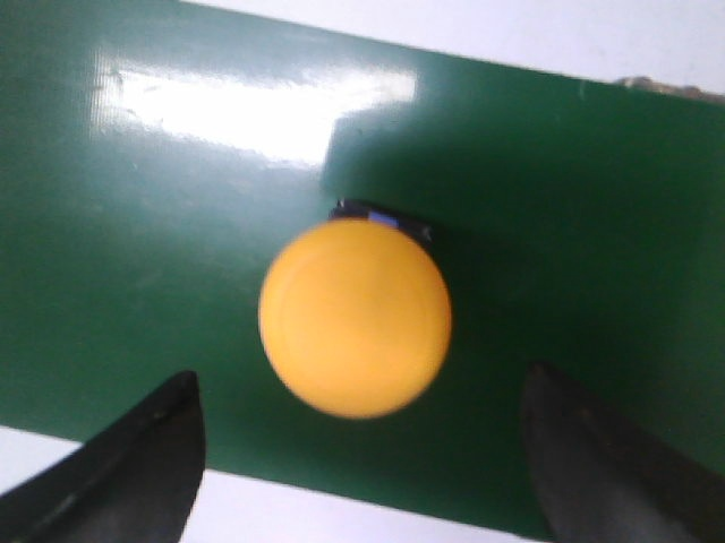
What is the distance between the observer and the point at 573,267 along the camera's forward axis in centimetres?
18.0

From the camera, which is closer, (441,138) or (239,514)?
(441,138)

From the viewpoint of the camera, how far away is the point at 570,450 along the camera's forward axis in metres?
0.094

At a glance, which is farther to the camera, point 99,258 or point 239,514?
point 239,514

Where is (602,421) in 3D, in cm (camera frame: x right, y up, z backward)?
(3.8, -2.6, -8.8)

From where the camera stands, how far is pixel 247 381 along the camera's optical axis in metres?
0.190

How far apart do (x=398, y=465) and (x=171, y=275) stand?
100mm

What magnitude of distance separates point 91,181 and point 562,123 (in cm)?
15.1

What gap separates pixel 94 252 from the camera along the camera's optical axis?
0.610 feet

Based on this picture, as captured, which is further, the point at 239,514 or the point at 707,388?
the point at 239,514

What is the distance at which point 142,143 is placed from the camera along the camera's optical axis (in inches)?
7.10

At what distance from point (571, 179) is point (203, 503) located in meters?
0.224

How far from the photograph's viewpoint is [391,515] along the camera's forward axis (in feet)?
0.882

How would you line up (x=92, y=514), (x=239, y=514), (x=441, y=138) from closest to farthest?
(x=92, y=514) → (x=441, y=138) → (x=239, y=514)

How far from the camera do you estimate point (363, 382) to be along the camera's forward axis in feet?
0.383

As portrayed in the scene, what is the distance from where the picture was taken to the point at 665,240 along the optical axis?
0.178m

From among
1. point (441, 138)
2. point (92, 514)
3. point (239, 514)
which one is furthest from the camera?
point (239, 514)

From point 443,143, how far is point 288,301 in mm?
85

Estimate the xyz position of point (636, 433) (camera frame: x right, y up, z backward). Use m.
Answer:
(0.042, -0.027, -0.085)

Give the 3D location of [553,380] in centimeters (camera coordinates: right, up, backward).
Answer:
(3.6, -2.2, -10.3)

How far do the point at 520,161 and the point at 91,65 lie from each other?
139 millimetres

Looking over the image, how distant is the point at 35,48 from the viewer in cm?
17.8

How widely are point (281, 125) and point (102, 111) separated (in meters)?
0.057
